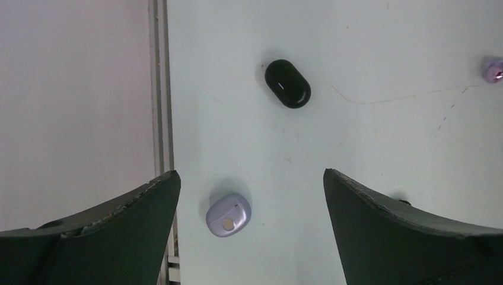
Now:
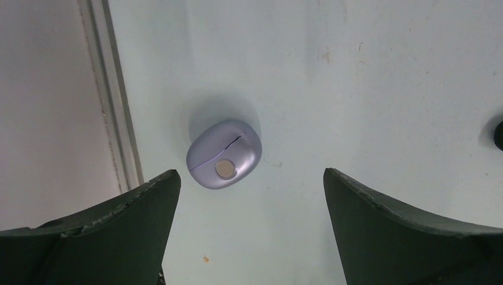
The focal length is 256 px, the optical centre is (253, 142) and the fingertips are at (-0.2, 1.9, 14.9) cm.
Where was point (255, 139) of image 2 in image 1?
[248, 206]
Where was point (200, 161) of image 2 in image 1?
[213, 219]
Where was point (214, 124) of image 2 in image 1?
[224, 196]
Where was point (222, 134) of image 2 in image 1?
[227, 203]
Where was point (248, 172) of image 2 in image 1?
[242, 226]
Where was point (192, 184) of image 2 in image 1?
[208, 234]
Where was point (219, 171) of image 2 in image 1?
[225, 225]
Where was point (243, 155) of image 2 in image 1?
[239, 215]
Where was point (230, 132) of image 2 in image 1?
[232, 202]
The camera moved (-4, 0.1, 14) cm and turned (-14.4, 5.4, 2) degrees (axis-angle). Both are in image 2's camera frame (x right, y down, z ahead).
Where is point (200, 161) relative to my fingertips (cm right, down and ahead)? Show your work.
Match in image 1: (213, 219)
Lens distortion: small
With the camera's turn undone = (213, 219) rotated by (14.4, -5.4, -2) degrees = (192, 155)
Disparity in x = 192 - 200 = -8 px, too small to triangulate
Depth ≈ 20.1 cm
Right of the camera = (x - centre x) * depth / focal length = (200 - 253) * 20.1 / 256 = -4.2 cm
Down from the camera = (y - centre y) * depth / focal length = (161 - 142) * 20.1 / 256 = 1.5 cm
From the fingertips = (right, down, depth) - fingertips = (-4.2, 1.5, 20.1) - (-0.2, 1.9, 14.9) = (-4.0, -0.4, 5.2) cm
Is that point where the fingertips would close? no
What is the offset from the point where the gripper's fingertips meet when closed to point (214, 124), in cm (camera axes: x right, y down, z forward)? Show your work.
Match in image 1: (224, 196)
Lens distortion: small
With the camera's turn undone = (224, 196) rotated by (14.4, -5.4, -2) degrees = (201, 133)
Disparity in x = 201 - 214 = -13 px
Pixels from centre = 201 - 253 = -52 px
Depth = (focal length * move right - pixels from centre * move ahead) / disparity = (256 * (-4) - (-52) * 14) / (-13) = (-1024 - (-728)) / (-13) = -296 / (-13) = 22.8 cm
Right of the camera = (x - centre x) * depth / focal length = (214 - 253) * 22.8 / 256 = -3.5 cm
Down from the camera = (y - centre y) * depth / focal length = (124 - 142) * 22.8 / 256 = -1.6 cm
From the fingertips = (right, down, depth) - fingertips = (-3.5, -1.6, 22.8) - (-0.2, 1.9, 14.9) = (-3.3, -3.5, 7.9) cm
Is that point where the fingertips would close? no
